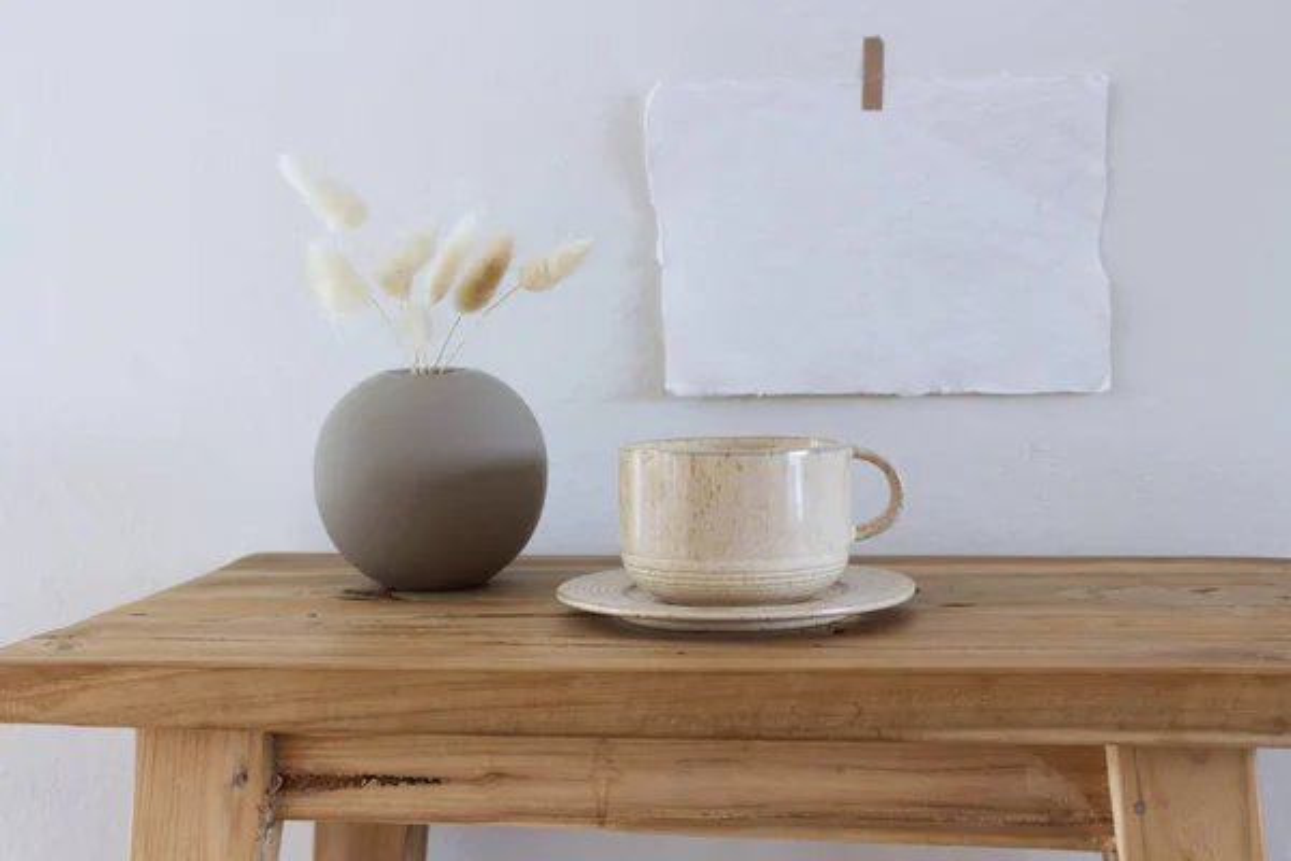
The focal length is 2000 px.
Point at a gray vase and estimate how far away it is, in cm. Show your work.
Position in the image: (431, 478)
Opposite edges: (315, 491), (545, 466)
Apparent size = √((545 - 315)² + (491 - 466)²) = 231 px
Actual size ≈ 10.2 cm
Depth = focal length · actual size / apparent size = 2000 · 10.2 / 231 = 88.3 cm
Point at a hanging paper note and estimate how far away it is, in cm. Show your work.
Position in the image: (883, 235)
Opposite edges: (659, 231), (1098, 240)
Apparent size = √((1098 - 659)² + (240 - 231)²) = 439 px
Actual size ≈ 22.1 cm
Depth = focal length · actual size / apparent size = 2000 · 22.1 / 439 = 100.7 cm
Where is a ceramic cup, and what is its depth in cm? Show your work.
Position in the image: (743, 517)
Opposite edges: (620, 526), (900, 504)
Apparent size = √((900 - 620)² + (526 - 504)²) = 281 px
Actual size ≈ 11.2 cm
Depth = focal length · actual size / apparent size = 2000 · 11.2 / 281 = 79.7 cm
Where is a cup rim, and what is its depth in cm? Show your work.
Position in the image: (739, 446)
Opposite edges: (620, 446), (850, 444)
Apparent size = √((850 - 620)² + (446 - 444)²) = 230 px
Actual size ≈ 9.9 cm
Depth = focal length · actual size / apparent size = 2000 · 9.9 / 230 = 86.1 cm
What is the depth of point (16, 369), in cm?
106.8
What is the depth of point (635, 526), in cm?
81.9
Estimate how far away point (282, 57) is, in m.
1.046
